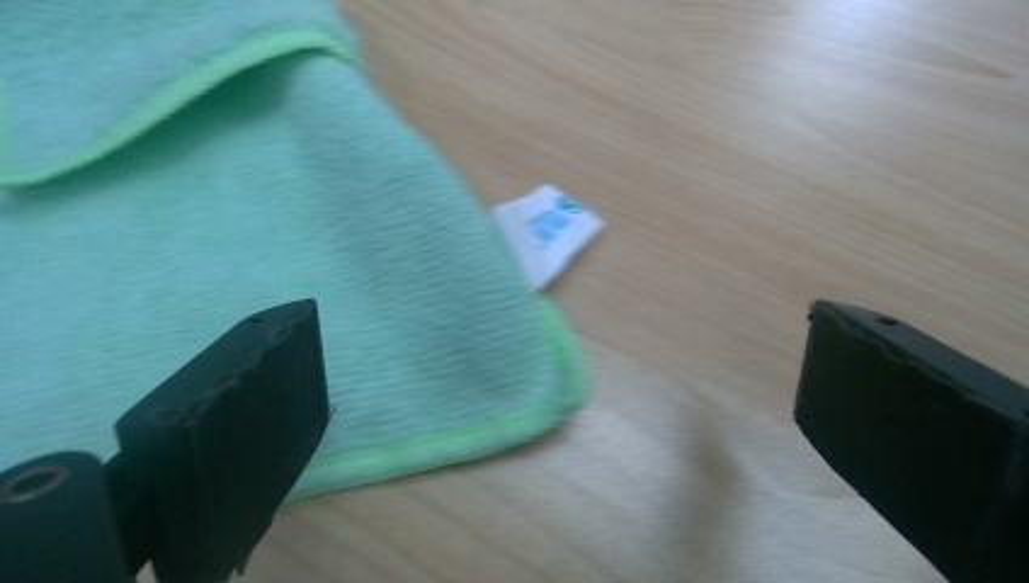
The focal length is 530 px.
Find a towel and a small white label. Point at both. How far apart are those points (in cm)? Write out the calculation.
Towel: pixel (224, 185), depth ~ 13.9 cm
Small white label: pixel (547, 224), depth ~ 14.2 cm
Offset in the image plane ~ 8.6 cm
Depth offset = 14.2 - 13.9 = 0.3 cm
Straight-line distance = sqrt(offset in the image plane**2 + depth offset**2) = sqrt(8.6**2 + 0.3**2) = 8.6 cm
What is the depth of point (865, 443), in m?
0.076
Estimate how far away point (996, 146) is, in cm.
15.7
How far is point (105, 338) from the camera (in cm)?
12.4
